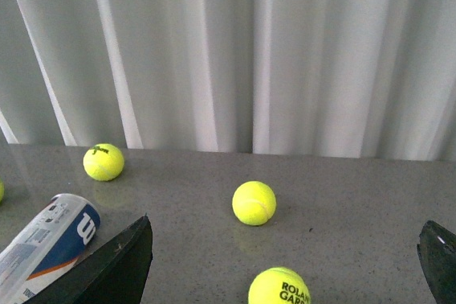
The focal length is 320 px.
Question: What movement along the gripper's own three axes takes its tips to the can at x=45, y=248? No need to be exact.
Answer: Left: 25 cm, then down: 21 cm, then forward: 19 cm

